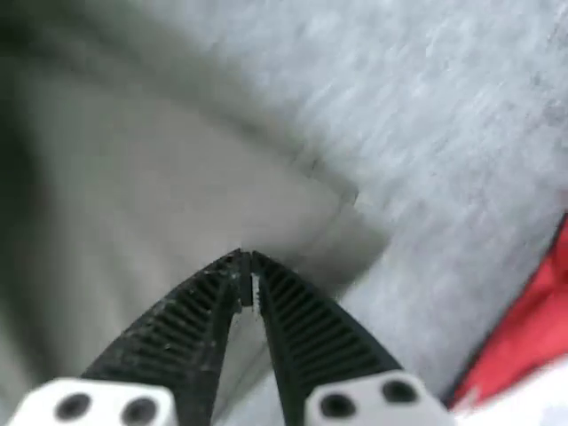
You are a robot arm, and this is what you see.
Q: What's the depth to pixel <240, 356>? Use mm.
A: roughly 183 millimetres
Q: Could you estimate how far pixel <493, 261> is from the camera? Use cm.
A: roughly 17.4 centimetres
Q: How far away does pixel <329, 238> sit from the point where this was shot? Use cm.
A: roughly 16.6 centimetres
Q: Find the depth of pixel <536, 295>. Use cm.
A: roughly 16.8 centimetres
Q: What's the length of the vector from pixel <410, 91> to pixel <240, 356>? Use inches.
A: roughly 5.2 inches
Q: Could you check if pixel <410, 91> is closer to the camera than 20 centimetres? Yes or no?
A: yes
